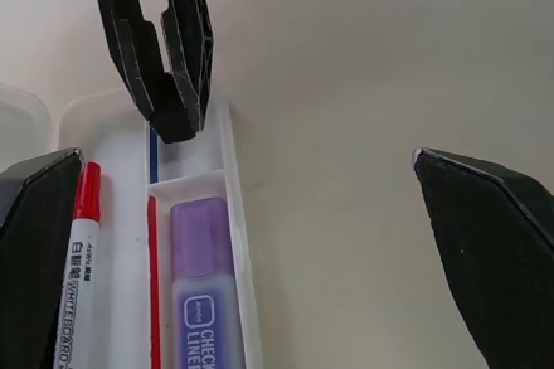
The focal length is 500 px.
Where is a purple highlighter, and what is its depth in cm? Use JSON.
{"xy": [210, 360], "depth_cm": 17.7}
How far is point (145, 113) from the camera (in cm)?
21.6
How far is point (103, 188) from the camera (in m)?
0.243
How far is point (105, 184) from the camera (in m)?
0.244
